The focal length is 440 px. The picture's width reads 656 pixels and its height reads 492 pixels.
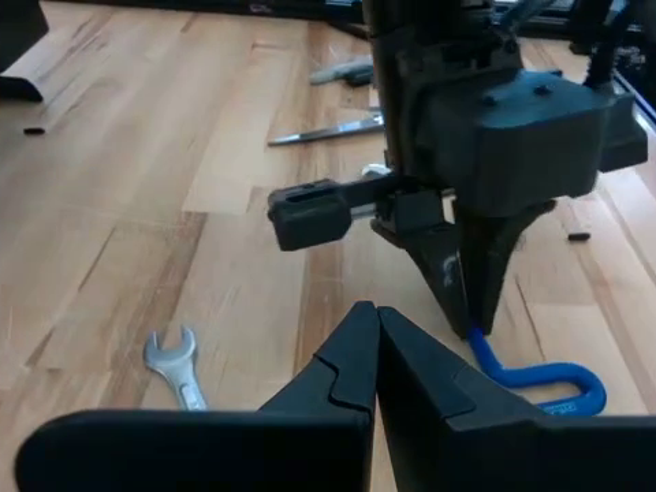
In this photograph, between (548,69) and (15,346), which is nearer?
(15,346)

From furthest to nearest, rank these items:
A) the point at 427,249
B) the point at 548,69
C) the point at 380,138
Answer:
the point at 548,69, the point at 380,138, the point at 427,249

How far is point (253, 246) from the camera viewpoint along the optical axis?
283mm

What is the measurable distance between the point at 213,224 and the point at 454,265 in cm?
15.8

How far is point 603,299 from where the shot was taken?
0.27 metres

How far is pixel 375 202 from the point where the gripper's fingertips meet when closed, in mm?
123

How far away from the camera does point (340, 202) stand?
211mm

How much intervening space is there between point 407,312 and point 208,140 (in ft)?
0.73

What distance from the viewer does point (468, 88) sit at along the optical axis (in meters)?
0.18

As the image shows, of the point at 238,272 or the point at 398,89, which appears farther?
the point at 238,272

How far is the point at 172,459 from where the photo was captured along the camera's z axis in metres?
0.04

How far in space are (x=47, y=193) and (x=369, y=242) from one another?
227mm

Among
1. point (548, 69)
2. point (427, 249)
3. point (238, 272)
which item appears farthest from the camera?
point (548, 69)

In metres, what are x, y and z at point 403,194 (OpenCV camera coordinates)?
(0.037, -0.025, 0.214)

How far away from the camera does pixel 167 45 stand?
0.49 m

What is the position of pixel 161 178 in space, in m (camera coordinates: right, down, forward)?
(-0.122, -0.050, 0.327)

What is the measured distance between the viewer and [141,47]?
485 millimetres

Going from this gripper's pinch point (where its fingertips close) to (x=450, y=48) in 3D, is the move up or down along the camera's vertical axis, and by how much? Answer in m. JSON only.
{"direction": "up", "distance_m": 0.099}

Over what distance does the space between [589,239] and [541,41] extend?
0.37 meters

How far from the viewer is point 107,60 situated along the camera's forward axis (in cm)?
45.9

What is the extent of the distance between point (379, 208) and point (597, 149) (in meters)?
0.10

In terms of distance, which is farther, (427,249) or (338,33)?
(338,33)

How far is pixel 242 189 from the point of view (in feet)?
1.06

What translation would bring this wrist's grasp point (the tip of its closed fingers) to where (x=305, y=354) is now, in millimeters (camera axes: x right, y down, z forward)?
(-23, 36, 121)

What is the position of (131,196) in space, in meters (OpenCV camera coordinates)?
(-0.137, -0.035, 0.311)

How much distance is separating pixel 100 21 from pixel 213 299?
460 mm

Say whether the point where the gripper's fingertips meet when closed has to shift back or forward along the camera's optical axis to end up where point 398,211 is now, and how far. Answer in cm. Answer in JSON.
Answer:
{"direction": "forward", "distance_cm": 10.6}
